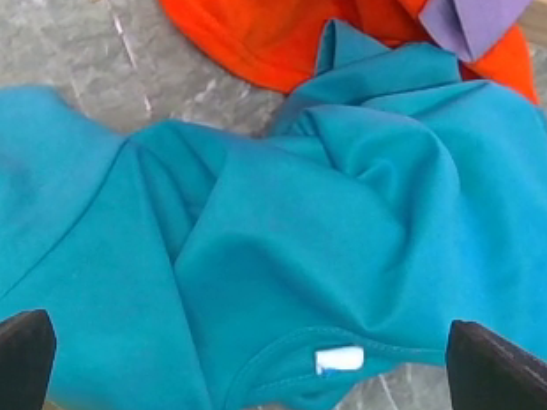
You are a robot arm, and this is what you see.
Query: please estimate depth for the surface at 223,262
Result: 31.1 cm
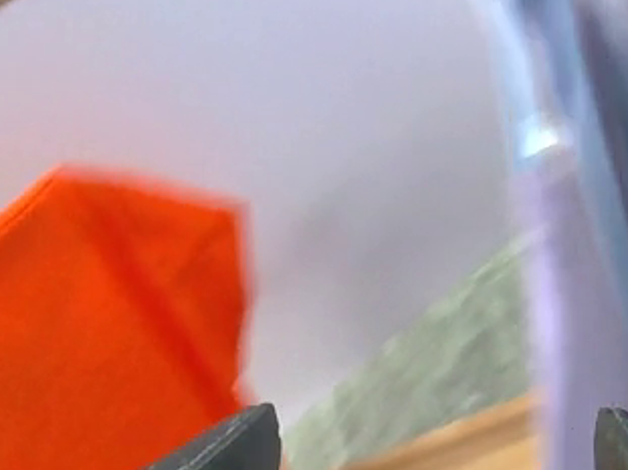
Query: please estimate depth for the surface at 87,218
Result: 53.7 cm
